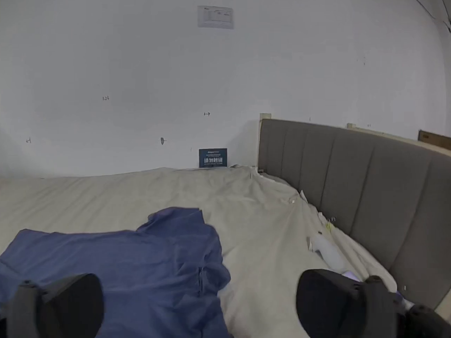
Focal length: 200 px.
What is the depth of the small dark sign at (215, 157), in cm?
126.4
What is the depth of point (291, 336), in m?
0.24
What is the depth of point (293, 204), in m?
0.64
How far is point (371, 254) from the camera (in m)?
0.34
